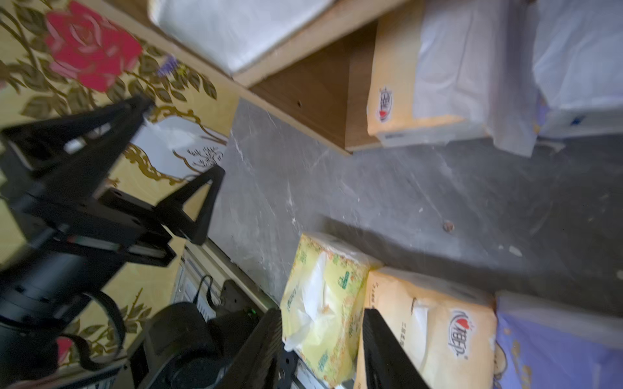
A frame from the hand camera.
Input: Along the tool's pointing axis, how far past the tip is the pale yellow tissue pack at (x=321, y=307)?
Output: about 9.4 cm
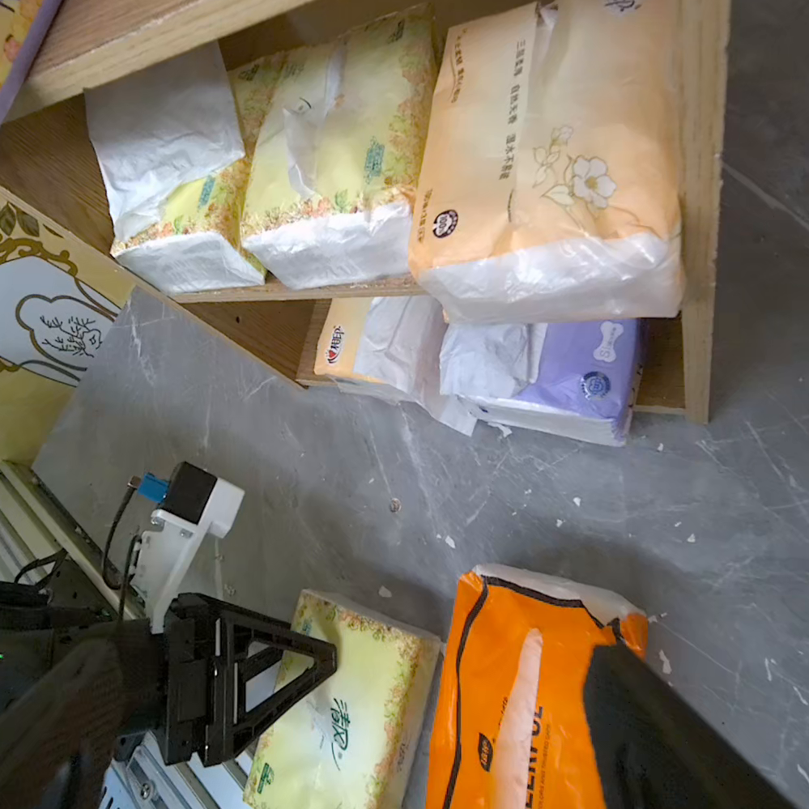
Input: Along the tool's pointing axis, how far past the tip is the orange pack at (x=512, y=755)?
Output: about 9.3 cm
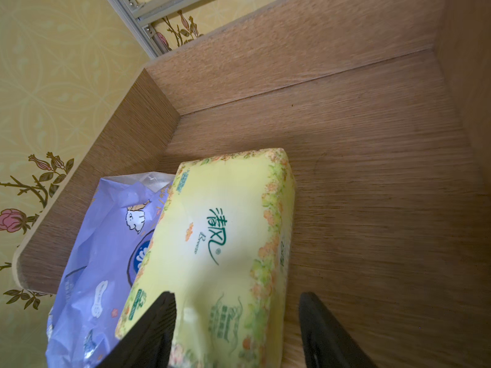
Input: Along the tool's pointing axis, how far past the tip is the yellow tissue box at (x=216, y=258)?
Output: about 2.0 cm
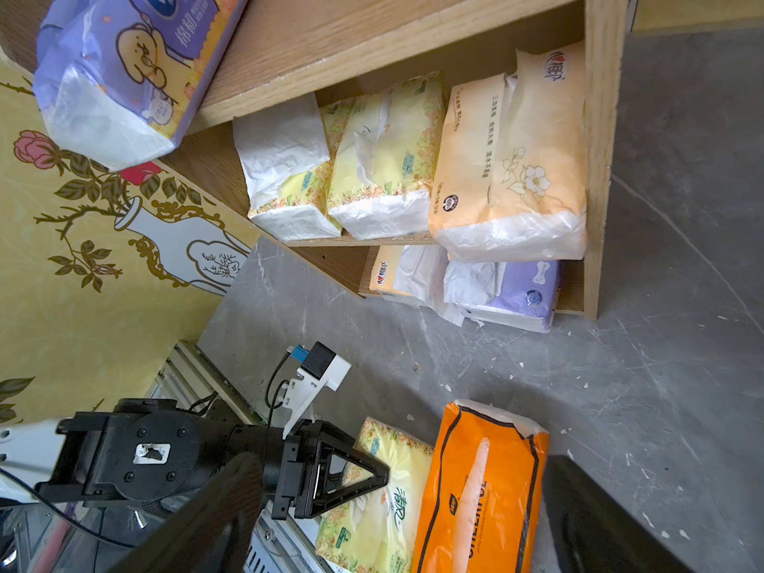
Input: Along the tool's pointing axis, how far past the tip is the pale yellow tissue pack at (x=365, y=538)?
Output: about 11.9 cm
